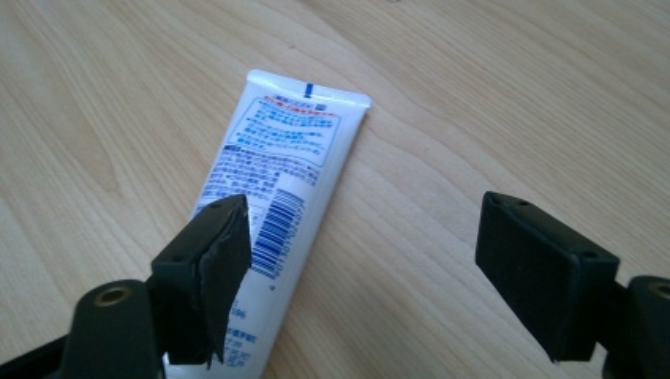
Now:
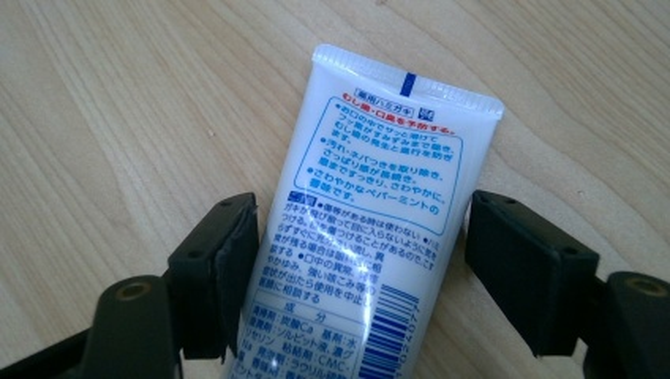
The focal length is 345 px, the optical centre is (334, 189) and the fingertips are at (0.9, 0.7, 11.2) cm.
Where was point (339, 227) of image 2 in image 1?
[253, 161]
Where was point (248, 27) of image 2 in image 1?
[205, 65]
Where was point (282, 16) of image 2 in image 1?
[226, 58]
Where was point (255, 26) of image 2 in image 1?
[209, 64]
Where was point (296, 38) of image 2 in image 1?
[235, 70]
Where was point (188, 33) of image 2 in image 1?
[164, 71]
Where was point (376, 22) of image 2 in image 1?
[289, 58]
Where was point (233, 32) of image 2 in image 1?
[194, 69]
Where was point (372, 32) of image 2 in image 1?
[286, 64]
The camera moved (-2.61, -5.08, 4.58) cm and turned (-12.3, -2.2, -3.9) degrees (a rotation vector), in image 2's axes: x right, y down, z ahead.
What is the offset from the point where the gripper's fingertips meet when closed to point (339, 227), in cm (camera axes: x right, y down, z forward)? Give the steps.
Match in image 1: (253, 161)
Lens distortion: small
With the camera's turn undone = (253, 161) rotated by (12.3, 2.2, 3.9) degrees = (268, 79)
Parallax in y = 79 - 227 = -148 px
Pixels from centre = 79 - 189 = -110 px
Depth = (focal length * move down - pixels from centre * move ahead) / parallax = (345 * (-5.08) - (-110) * 4.58) / (-148) = (-1752.6 - (-503.8)) / (-148) = -1248.8 / (-148) = 8.4 cm
Right of the camera = (x - centre x) * depth / focal length = (339 - 334) * 8.4 / 345 = 0.1 cm
Down from the camera = (y - centre y) * depth / focal length = (227 - 189) * 8.4 / 345 = 0.9 cm
From the fingertips = (right, down, depth) - fingertips = (0.1, 0.9, 8.4) - (0.9, 0.7, 11.2) = (-0.8, 0.2, -2.8) cm
Between the fingers? maybe
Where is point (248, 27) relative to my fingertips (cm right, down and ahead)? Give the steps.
Match in image 1: (205, 65)
Lens distortion: small
With the camera's turn undone = (205, 65) rotated by (12.3, 2.2, 3.9) degrees = (219, -34)
Parallax in y = -34 - 27 = -61 px
Pixels from centre = -34 - 189 = -223 px
Depth = (focal length * move down - pixels from centre * move ahead) / parallax = (345 * (-5.08) - (-223) * 4.58) / (-61) = (-1752.6 - (-1021.34)) / (-61) = -731.26 / (-61) = 12.0 cm
Right of the camera = (x - centre x) * depth / focal length = (248 - 334) * 12.0 / 345 = -3.0 cm
Down from the camera = (y - centre y) * depth / focal length = (27 - 189) * 12.0 / 345 = -5.6 cm
From the fingertips = (right, down, depth) - fingertips = (-3.0, -5.6, 12.0) - (0.9, 0.7, 11.2) = (-3.9, -6.3, 0.8) cm
Between the fingers? no
